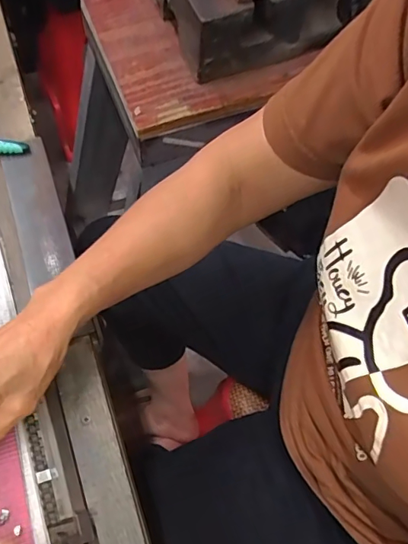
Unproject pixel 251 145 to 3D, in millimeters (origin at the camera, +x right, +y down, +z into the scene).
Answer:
(32, -96, 404)

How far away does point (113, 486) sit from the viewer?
34.5 cm

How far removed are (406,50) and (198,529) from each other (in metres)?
0.496

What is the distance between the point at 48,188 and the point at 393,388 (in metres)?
0.369

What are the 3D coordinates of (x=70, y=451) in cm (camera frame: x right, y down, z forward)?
(-10.7, 14.4, 34.7)

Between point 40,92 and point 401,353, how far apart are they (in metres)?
1.611

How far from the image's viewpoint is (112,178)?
3.513 ft

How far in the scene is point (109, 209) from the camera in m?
1.166

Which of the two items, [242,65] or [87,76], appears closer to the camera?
[242,65]

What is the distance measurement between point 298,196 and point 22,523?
1.129ft

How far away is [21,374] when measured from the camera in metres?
0.311

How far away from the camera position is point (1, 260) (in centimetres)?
43.2

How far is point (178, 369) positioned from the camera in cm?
77.5

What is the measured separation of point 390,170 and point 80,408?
0.913ft

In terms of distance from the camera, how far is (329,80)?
347 mm

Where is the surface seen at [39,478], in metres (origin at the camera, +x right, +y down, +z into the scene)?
(-0.124, 0.156, 0.322)

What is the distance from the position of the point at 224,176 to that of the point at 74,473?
26.7 cm

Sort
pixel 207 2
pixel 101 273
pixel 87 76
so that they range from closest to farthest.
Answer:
1. pixel 101 273
2. pixel 207 2
3. pixel 87 76

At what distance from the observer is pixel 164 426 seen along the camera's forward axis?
0.843 metres

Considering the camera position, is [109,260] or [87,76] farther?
[87,76]

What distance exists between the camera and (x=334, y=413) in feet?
1.443

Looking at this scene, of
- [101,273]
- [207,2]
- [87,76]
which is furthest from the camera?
[87,76]
